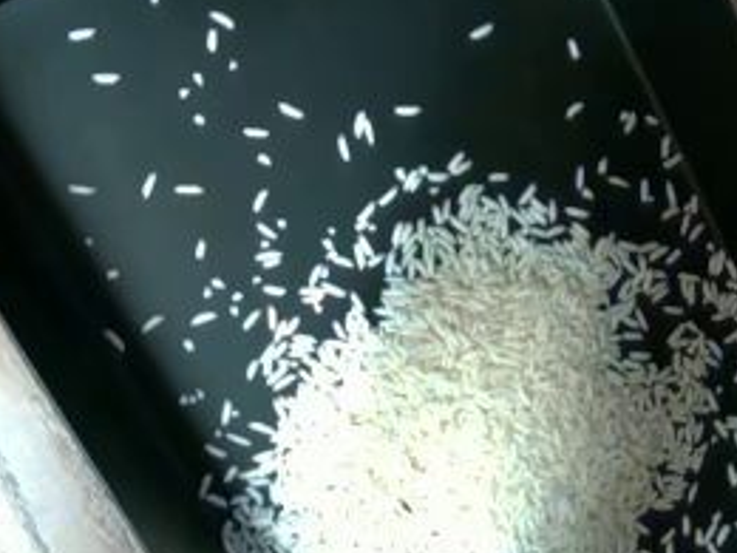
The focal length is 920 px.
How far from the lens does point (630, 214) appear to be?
0.260 m

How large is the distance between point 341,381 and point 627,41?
124 mm

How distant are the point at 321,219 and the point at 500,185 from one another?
0.164ft

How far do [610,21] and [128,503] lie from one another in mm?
182

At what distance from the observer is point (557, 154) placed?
0.257m

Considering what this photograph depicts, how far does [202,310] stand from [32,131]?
61 millimetres

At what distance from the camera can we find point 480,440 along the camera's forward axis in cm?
25.5

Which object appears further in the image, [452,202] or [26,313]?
[452,202]

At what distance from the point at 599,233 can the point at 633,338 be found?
0.105 feet

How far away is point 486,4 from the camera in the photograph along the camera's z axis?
0.254 meters

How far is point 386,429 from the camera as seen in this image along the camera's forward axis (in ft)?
0.828

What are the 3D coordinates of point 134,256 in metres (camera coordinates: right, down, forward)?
(-0.060, -0.005, 0.244)

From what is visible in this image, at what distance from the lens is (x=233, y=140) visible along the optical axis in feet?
0.809

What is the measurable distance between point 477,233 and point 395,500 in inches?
3.04

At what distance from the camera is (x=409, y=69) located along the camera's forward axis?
0.826 ft

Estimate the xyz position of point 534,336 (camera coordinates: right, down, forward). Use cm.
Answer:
(4.7, 1.7, 25.7)

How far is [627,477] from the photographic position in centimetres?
26.1

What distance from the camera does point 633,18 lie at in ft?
0.837

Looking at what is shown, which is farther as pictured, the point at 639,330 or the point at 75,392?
the point at 639,330

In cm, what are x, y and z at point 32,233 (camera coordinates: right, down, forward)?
(-8.4, -1.0, 24.1)
